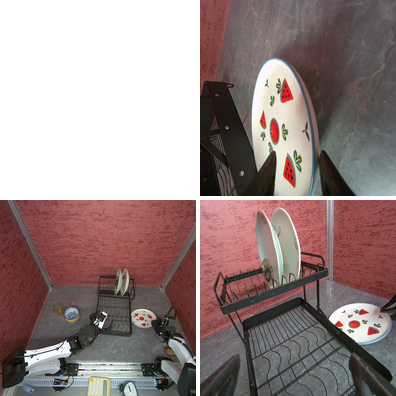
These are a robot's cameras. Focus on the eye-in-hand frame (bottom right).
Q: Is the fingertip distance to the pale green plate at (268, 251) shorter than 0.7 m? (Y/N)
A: Y
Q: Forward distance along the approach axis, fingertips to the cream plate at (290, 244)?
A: 10.3 in
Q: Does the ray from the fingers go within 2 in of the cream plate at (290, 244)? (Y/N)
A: N
